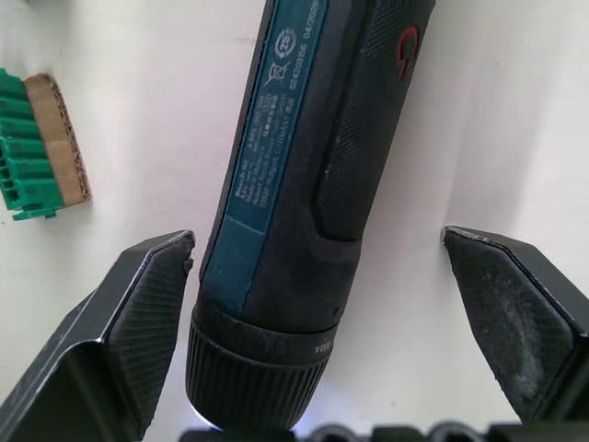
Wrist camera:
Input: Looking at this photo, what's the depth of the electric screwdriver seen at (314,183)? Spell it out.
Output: Seventy-eight millimetres
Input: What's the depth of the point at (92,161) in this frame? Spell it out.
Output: One hundred twenty-eight millimetres
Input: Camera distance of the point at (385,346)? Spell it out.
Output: One hundred seven millimetres
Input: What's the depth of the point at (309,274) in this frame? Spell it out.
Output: Eighty-three millimetres
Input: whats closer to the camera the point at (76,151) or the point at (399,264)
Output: The point at (399,264)
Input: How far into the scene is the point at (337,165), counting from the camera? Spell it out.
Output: Seventy-eight millimetres
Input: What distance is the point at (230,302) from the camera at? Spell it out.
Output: Eighty-seven millimetres
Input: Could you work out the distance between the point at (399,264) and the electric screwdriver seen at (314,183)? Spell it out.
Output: Forty-four millimetres
